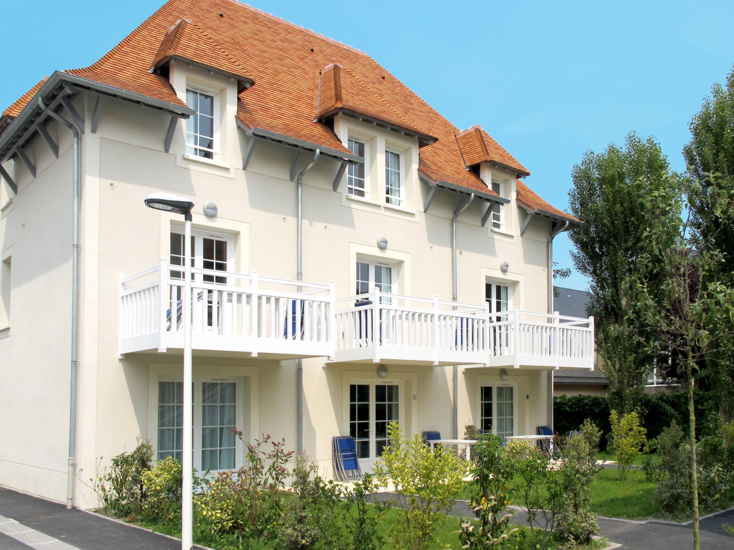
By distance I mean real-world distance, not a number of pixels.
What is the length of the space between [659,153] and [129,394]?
17085 mm

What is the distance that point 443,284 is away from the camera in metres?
17.2

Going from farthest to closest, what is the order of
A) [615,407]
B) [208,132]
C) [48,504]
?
[615,407] → [208,132] → [48,504]

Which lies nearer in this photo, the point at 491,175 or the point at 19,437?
the point at 19,437

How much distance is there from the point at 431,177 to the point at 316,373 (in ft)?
17.9

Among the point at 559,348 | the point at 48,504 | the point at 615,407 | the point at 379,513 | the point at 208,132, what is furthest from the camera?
the point at 615,407

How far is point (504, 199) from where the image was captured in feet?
58.4

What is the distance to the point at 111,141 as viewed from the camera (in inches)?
480

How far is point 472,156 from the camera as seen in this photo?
19.1 meters

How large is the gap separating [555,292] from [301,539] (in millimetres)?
17625

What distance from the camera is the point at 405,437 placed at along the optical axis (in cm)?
1647

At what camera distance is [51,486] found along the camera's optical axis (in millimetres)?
12023

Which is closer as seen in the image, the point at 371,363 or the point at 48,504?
the point at 48,504

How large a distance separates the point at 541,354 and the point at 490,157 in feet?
17.4

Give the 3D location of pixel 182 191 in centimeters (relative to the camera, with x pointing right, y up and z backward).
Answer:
(-338, 153, -1295)

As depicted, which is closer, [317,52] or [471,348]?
[471,348]

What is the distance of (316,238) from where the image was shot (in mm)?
14805

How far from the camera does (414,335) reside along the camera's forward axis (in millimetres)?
14391

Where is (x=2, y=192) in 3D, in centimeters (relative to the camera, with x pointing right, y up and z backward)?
(-842, 191, -1631)

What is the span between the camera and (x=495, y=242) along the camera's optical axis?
61.4 feet

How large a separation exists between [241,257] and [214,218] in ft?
2.97

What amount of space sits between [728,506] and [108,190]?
11576 mm

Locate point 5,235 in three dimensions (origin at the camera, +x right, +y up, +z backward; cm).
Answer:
(-794, 87, -1552)
